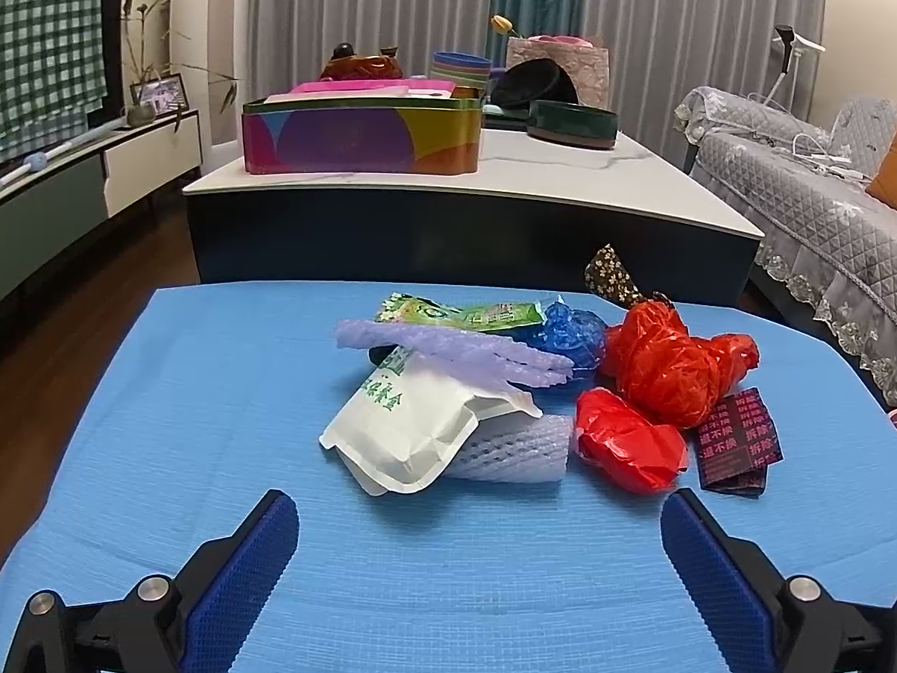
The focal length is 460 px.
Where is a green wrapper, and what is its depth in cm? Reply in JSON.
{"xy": [459, 314], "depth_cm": 34.3}
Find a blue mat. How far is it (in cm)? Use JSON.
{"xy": [482, 624], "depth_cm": 19.1}
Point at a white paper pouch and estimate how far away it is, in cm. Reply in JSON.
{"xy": [407, 430], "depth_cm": 22.2}
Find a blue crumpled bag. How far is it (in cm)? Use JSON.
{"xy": [571, 336], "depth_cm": 30.8}
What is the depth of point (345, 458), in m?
0.25
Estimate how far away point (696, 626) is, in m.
0.19
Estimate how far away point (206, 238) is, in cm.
40.0
